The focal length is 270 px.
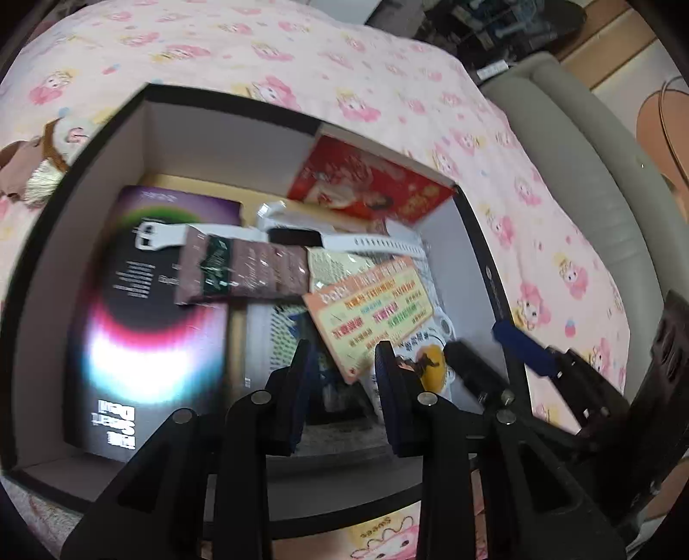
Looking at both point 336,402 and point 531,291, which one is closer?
point 336,402

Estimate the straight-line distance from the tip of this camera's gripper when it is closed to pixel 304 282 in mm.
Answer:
49

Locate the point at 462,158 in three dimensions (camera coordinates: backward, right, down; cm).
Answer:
(-47.5, 25.3, -26.0)

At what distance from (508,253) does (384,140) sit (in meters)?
0.287

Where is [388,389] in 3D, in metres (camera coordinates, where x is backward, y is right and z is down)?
(-0.090, 0.017, 0.039)

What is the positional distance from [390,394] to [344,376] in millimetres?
53

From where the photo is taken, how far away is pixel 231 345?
0.470ft

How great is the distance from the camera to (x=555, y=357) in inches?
4.99

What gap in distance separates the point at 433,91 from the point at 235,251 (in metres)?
0.756

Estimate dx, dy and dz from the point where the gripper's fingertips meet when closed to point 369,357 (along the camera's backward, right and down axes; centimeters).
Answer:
(-2.1, 1.6, 1.0)

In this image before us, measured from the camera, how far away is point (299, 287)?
0.156m

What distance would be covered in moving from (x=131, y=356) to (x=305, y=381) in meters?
0.102

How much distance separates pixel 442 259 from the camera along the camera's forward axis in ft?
0.825

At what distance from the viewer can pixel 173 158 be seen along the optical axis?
17.2cm

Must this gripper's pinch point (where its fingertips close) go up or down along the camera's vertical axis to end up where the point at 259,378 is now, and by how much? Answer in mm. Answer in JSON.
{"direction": "down", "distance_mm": 22}

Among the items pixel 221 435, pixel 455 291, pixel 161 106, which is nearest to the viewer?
pixel 221 435

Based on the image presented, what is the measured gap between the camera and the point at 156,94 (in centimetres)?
11.7

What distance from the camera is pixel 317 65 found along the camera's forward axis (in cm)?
38.8

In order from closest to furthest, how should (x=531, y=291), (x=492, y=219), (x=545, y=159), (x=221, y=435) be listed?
(x=221, y=435) → (x=531, y=291) → (x=492, y=219) → (x=545, y=159)

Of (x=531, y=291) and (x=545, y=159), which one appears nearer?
(x=531, y=291)

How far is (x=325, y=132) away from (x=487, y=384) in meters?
0.188

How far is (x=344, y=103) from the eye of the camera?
1.223 ft

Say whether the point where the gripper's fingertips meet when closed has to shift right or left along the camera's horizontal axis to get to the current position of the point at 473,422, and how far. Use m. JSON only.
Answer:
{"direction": "right", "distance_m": 0.042}

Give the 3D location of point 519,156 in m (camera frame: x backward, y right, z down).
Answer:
(-0.525, 0.464, -0.328)

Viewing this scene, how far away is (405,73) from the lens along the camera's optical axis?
58.5 centimetres

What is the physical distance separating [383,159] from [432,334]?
0.142m
